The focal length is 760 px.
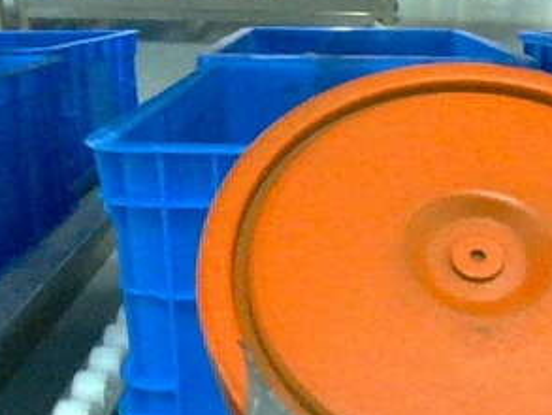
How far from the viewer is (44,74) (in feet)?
2.542

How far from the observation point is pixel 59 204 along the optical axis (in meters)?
0.792

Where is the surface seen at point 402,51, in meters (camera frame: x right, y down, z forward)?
(0.178, -0.216, 1.083)

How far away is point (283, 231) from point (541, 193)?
0.023m

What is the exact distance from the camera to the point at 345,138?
0.230ft

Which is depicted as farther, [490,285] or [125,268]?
[125,268]

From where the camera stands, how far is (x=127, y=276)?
1.323ft

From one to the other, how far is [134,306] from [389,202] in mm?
359

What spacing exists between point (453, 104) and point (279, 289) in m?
0.024

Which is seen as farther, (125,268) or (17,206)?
(17,206)

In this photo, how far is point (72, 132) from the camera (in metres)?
0.886

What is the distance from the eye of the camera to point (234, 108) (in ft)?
2.557

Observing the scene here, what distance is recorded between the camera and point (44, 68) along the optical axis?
772 millimetres

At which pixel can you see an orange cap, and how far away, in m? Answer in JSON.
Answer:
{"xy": [477, 293], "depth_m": 0.061}

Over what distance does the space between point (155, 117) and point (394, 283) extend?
1.442ft

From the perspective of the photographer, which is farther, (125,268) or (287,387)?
(125,268)

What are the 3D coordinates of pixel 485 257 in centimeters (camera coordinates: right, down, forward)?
(1.7, 0.4, 6.2)

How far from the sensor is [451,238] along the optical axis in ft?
0.208
